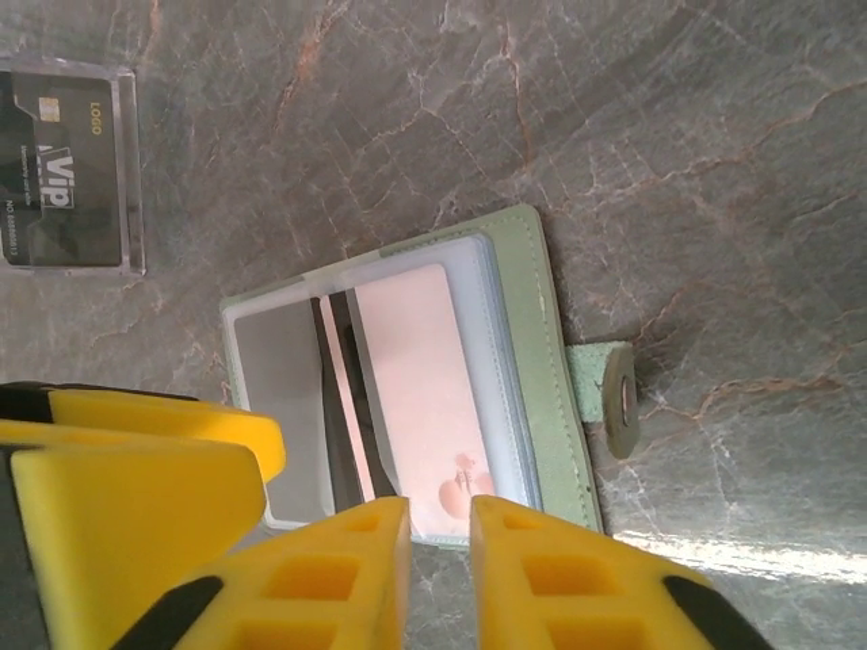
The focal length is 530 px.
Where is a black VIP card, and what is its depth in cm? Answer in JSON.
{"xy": [58, 163], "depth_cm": 26.5}
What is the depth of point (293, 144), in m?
0.205
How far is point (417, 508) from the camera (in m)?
0.179
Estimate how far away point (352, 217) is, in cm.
19.2
